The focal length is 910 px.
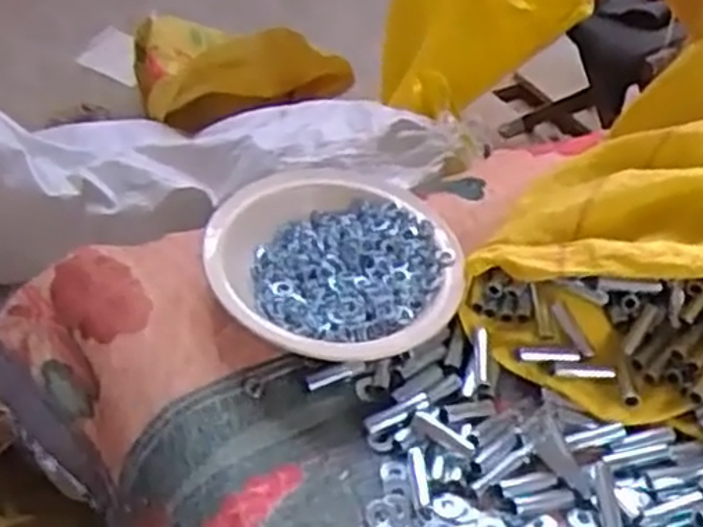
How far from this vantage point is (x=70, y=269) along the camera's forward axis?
59.8cm

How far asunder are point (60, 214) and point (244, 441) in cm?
47.9

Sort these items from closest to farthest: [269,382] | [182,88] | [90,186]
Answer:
[269,382], [90,186], [182,88]

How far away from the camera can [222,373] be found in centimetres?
55.6

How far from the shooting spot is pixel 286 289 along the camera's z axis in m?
0.588

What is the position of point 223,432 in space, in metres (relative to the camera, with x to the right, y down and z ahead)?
(-0.075, 0.099, 0.532)

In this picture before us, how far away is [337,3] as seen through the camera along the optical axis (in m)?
1.494

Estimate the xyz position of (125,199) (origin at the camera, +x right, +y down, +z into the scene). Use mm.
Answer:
(-231, -66, 920)

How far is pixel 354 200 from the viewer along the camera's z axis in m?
0.635

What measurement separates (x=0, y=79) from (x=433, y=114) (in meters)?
0.742

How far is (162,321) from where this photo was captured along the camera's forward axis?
584 mm

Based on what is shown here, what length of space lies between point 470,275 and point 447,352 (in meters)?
0.054

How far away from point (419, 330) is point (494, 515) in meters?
0.117

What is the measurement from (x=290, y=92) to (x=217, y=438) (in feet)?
2.630

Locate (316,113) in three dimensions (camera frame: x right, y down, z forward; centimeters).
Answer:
(-4.0, -17.5, 105.4)

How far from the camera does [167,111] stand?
1202mm

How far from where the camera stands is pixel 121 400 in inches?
21.68

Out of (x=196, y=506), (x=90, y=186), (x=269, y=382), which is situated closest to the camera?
(x=196, y=506)

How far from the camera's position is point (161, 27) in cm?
118.7

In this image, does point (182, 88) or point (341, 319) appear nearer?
point (341, 319)

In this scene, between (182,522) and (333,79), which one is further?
(333,79)

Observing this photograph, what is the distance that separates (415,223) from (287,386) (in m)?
0.145

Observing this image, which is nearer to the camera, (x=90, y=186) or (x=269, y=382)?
(x=269, y=382)
